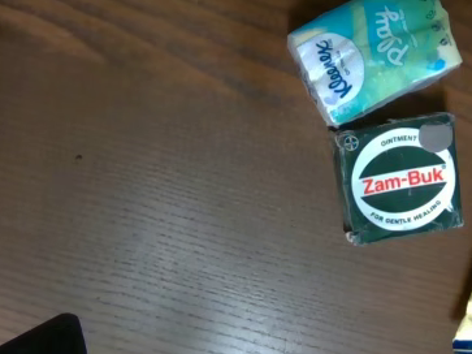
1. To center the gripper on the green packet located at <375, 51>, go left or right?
Right
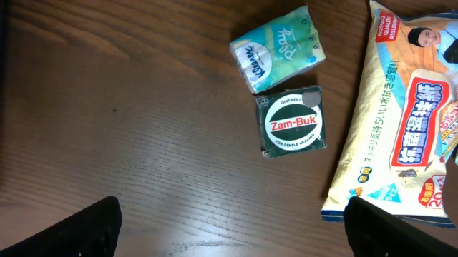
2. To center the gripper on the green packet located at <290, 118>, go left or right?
Right
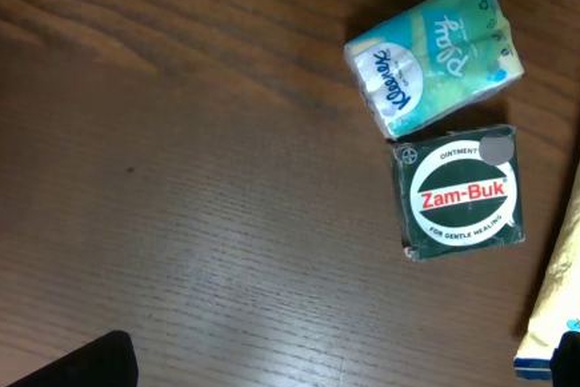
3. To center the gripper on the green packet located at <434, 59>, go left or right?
Right
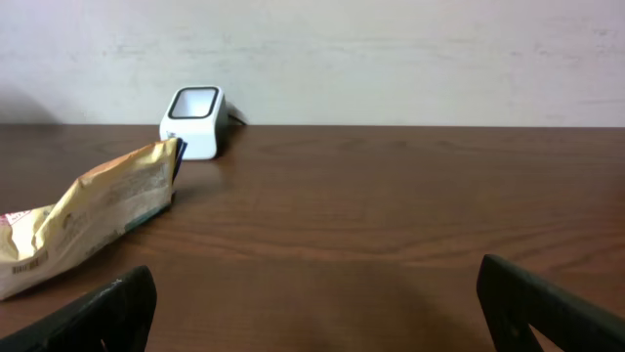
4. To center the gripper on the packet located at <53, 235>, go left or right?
Left
